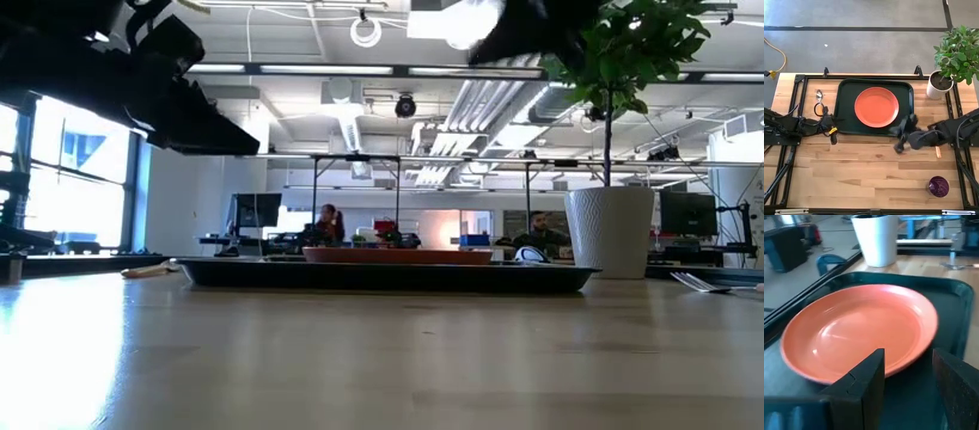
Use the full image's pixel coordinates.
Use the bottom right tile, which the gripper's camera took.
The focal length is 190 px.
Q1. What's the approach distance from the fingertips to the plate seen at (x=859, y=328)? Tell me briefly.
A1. 0.233 meters along the approach axis.

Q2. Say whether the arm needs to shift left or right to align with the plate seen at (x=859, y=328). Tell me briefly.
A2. Easy: left.

